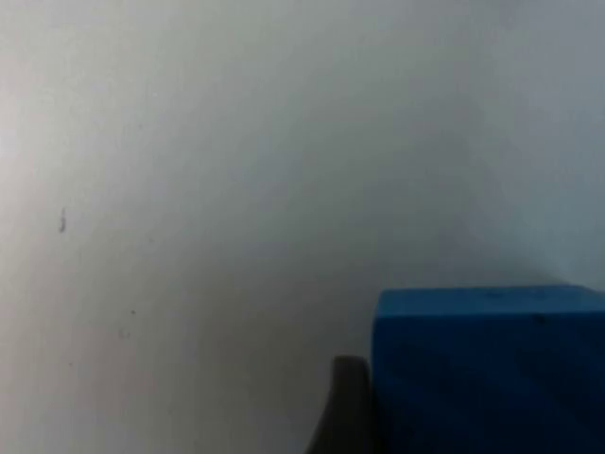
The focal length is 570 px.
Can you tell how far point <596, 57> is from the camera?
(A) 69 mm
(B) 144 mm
B
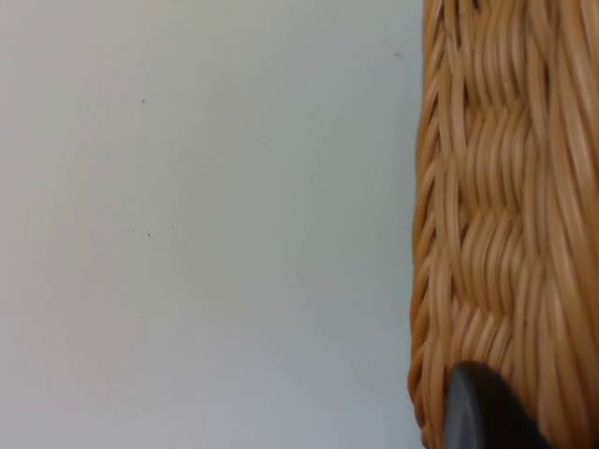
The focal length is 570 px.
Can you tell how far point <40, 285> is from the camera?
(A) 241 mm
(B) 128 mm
A
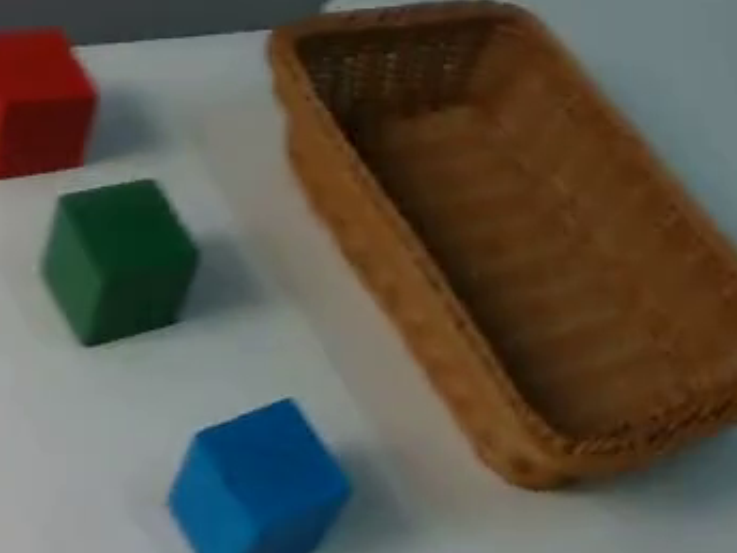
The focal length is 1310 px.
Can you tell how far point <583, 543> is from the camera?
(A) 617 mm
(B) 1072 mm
A
